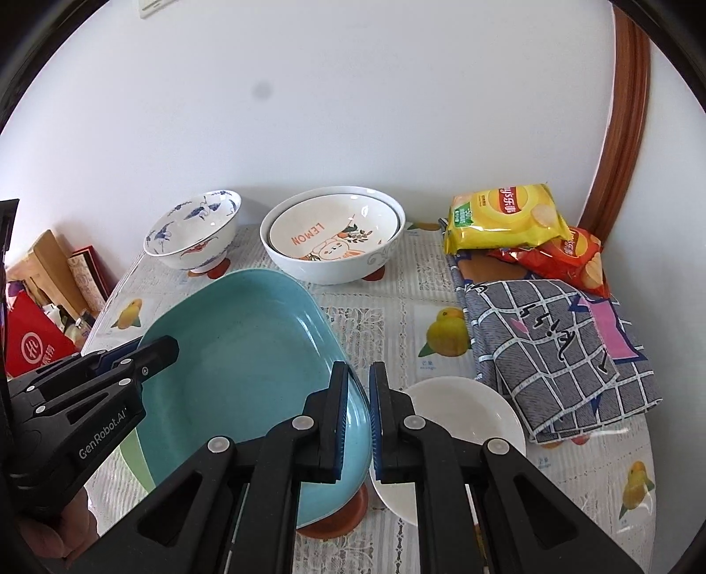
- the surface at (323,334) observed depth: 0.138 metres
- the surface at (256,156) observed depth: 0.393 metres
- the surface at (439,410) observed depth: 0.211 metres
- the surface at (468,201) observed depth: 0.360 metres
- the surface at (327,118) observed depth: 0.351 metres
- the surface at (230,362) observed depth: 0.154 metres
